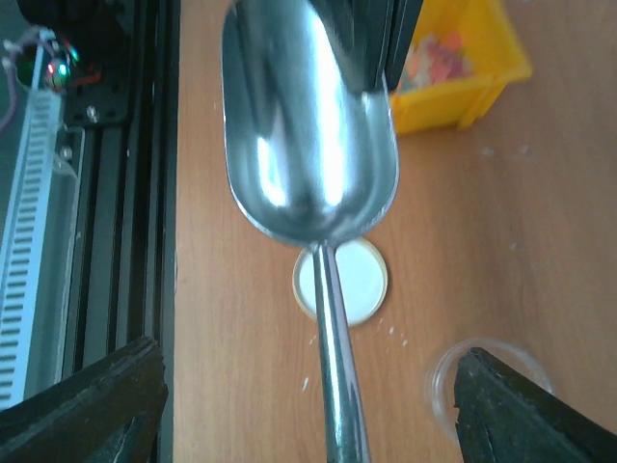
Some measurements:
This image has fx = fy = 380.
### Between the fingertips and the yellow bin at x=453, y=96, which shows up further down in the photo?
the fingertips

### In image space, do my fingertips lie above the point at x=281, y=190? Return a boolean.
false

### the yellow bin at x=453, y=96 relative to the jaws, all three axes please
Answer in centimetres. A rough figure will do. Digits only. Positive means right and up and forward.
(+12, +3, +28)

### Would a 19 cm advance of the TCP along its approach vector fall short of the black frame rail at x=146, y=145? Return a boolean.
true

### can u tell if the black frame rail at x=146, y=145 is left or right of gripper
left

